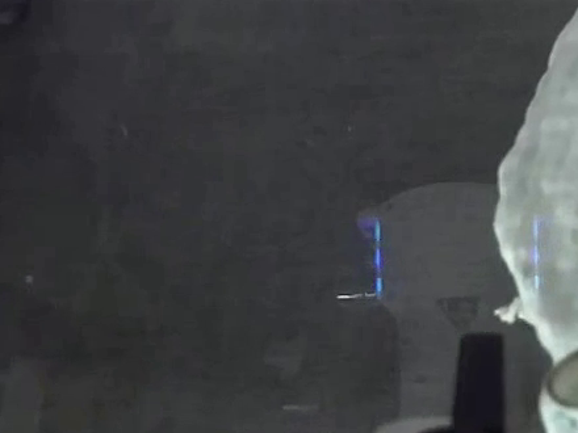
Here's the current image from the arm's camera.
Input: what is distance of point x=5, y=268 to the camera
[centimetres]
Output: Roughly 62.9 centimetres.
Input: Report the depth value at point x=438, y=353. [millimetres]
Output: Roughly 572 millimetres.
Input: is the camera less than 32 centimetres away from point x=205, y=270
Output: No.
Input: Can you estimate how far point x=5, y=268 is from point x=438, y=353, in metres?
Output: Roughly 0.265 metres.
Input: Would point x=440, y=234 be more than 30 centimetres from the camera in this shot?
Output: Yes.
